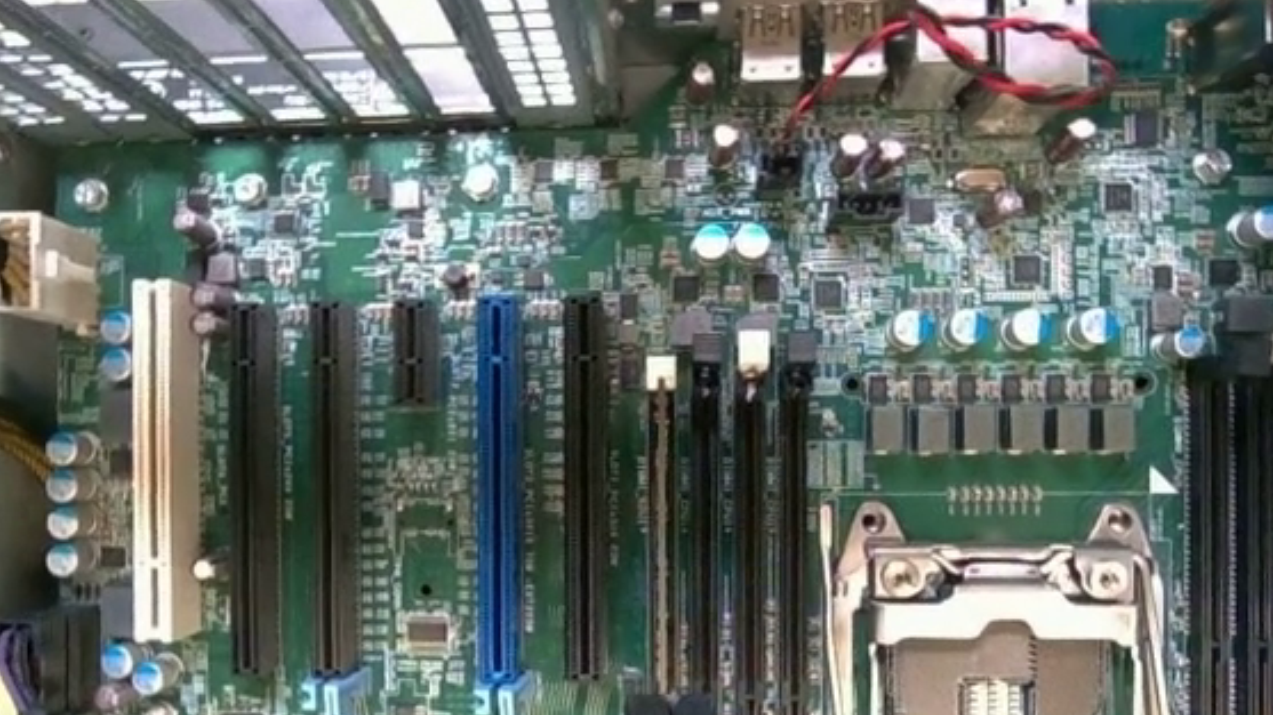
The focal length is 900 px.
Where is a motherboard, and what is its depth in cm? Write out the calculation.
Pixel: (469, 439)
Opposite edges: (50, 486), (1195, 443)
Size in the image = sqrt((1195 - 50)^2 + (486 - 443)^2) = 1146 px
Physical size ≈ 27.2 cm
Depth = focal length * physical size / size in the image = 900 * 27.2 / 1146 = 21.4 cm
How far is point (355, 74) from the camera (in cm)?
19.3
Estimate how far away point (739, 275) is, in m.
0.215
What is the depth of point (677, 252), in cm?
21.6
